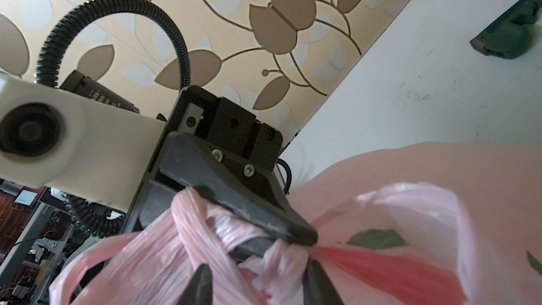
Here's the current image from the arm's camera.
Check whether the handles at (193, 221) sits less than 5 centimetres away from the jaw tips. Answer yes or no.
Yes.
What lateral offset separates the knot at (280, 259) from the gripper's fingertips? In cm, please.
Right: 1 centimetre.
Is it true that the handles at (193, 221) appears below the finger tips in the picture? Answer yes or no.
No.
